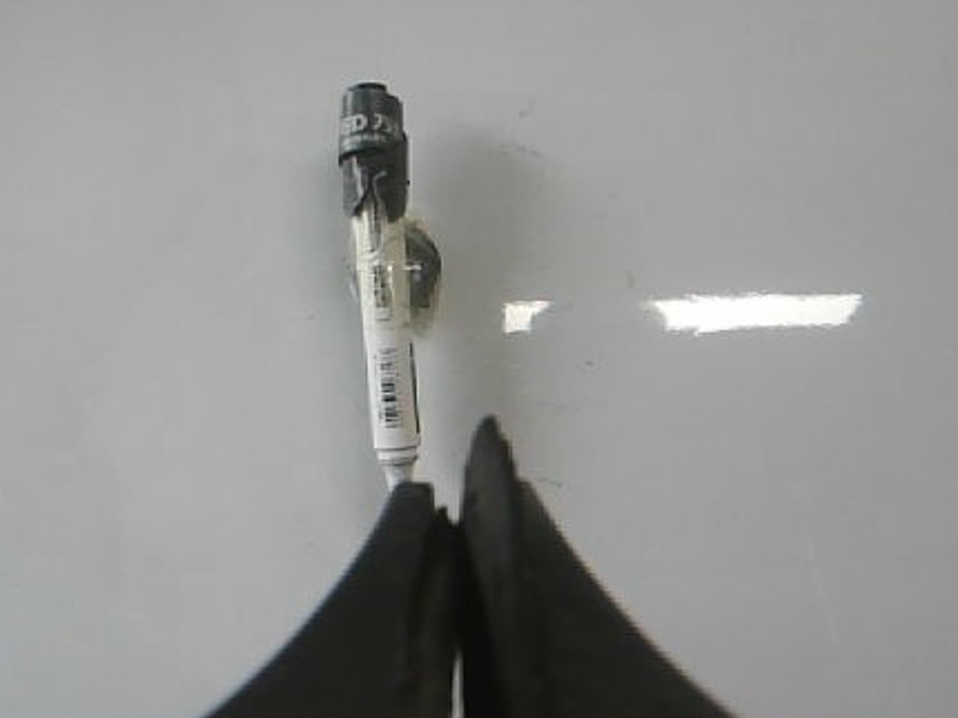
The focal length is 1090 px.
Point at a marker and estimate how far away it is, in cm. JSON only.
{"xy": [368, 137], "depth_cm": 29.3}
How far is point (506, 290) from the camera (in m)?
0.36
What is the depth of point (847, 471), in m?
0.36
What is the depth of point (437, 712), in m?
0.08
